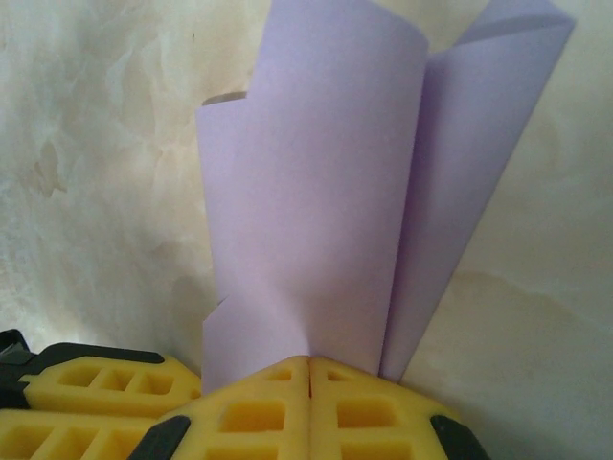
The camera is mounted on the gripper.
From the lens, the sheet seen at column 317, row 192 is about 3.1 inches away.
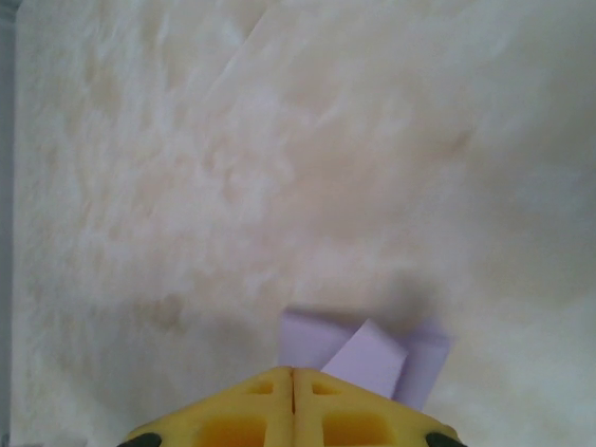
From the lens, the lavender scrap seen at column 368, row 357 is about 6.0 inches away.
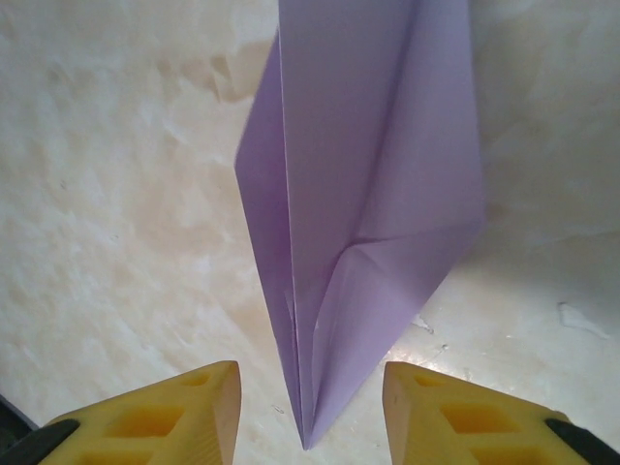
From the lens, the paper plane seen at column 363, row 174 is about 5.6 inches away.
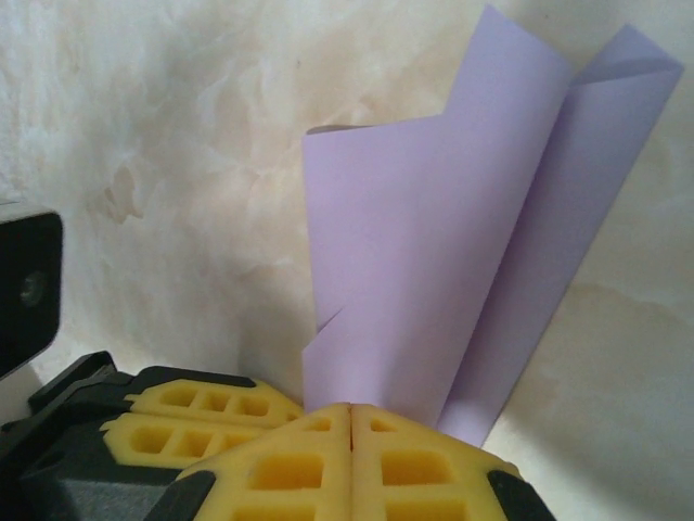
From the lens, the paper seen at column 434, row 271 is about 3.9 inches away.
